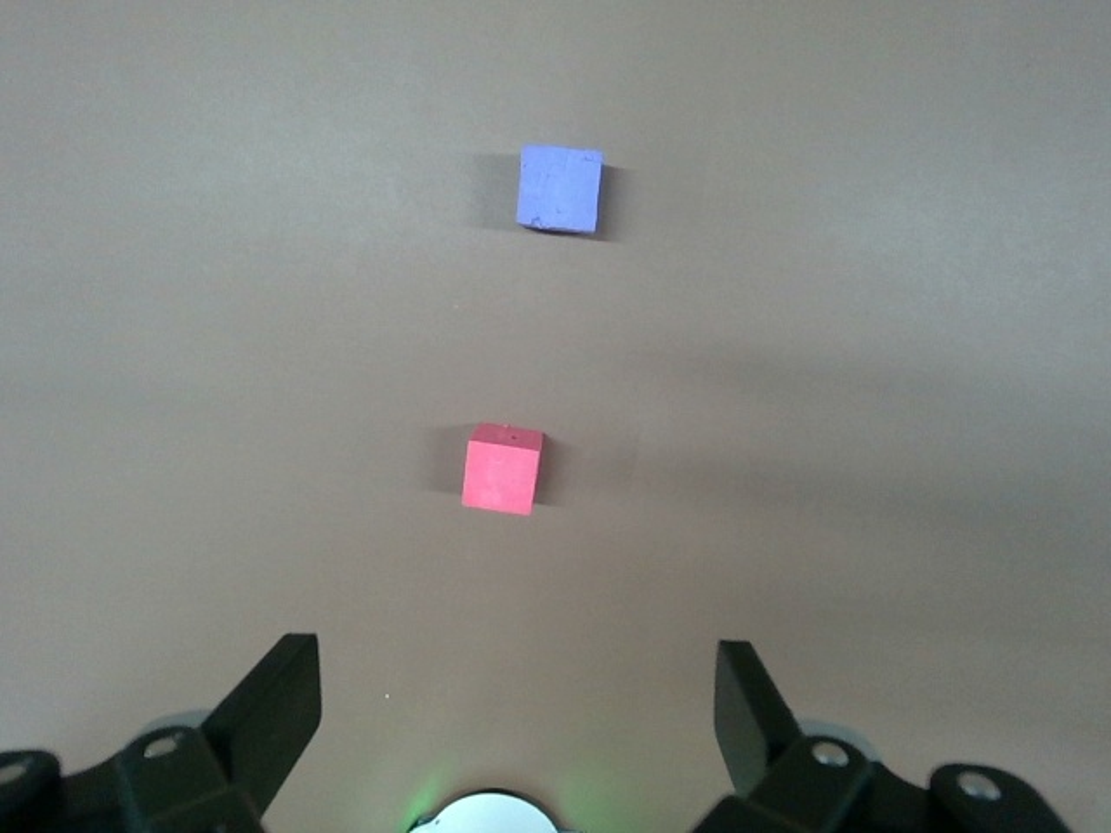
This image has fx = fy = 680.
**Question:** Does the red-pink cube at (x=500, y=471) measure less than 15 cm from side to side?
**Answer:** Yes.

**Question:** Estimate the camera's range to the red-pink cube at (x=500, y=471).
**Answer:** From the lens, the red-pink cube at (x=500, y=471) is about 56.9 cm away.

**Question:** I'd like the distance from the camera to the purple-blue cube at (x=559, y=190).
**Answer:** The distance from the camera to the purple-blue cube at (x=559, y=190) is 51.3 cm.

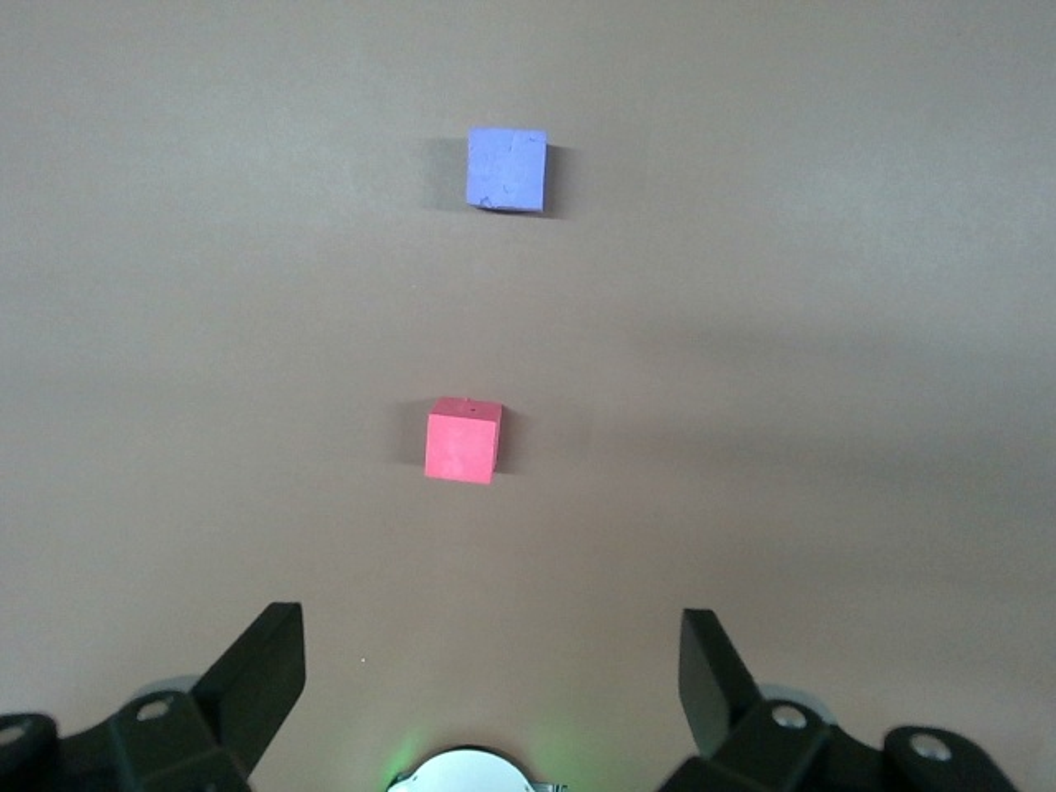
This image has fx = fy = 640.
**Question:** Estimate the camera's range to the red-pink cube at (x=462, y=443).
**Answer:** From the lens, the red-pink cube at (x=462, y=443) is about 56.5 cm away.

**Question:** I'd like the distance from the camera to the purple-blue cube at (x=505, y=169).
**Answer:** The distance from the camera to the purple-blue cube at (x=505, y=169) is 50.6 cm.

